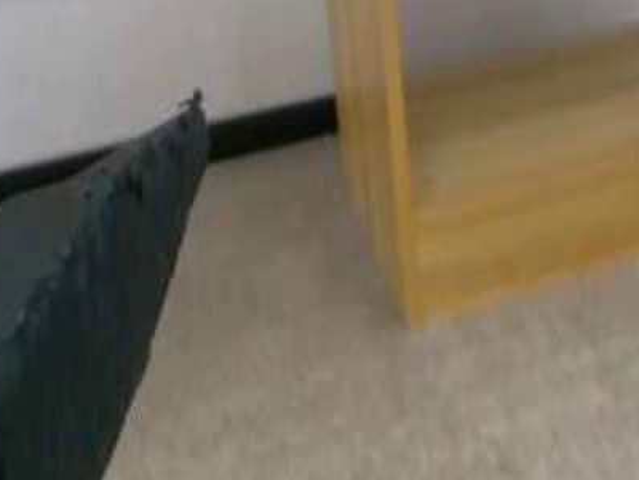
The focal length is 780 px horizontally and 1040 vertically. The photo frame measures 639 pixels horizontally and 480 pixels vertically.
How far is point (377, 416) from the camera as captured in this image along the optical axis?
2.418 feet

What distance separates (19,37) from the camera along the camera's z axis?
1199 mm

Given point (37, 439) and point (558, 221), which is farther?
point (558, 221)

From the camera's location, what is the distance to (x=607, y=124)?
3.002ft

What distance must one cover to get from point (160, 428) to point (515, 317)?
360 millimetres

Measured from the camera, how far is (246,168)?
125.0 cm

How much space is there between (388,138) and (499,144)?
200 millimetres

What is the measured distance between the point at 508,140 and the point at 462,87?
180mm

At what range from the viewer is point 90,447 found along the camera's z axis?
0.300ft

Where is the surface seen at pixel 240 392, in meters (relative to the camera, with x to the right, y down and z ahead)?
(-0.072, 0.110, 0.806)

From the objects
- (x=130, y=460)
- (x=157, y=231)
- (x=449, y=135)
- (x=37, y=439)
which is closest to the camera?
(x=37, y=439)

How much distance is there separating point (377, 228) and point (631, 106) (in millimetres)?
353

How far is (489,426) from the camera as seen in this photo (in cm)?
69.2

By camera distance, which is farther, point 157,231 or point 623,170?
point 623,170

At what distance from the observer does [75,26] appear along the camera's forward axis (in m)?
1.208

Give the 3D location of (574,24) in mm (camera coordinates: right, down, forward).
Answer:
(468, -295, 1351)

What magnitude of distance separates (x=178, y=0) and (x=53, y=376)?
1188mm

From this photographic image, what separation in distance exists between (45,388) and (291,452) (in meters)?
0.655

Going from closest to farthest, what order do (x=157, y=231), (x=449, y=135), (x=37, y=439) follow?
(x=37, y=439)
(x=157, y=231)
(x=449, y=135)

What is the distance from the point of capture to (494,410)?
2.327 ft

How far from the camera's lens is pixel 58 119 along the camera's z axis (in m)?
1.240

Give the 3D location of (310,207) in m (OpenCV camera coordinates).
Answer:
(-0.006, -0.036, 1.112)

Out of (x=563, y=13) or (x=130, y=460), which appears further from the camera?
(x=563, y=13)
